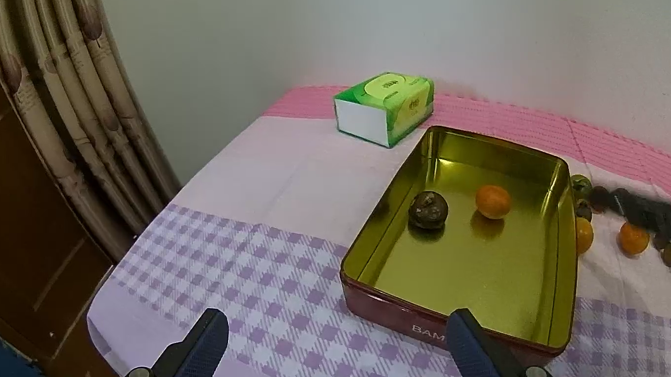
Looking at the gold tin tray and the green tissue box, the one further back is the green tissue box.
The real width of the dark round fruit is roughly 0.038 meters.
The orange tangerine lies at roughly 0.266 meters from the camera.
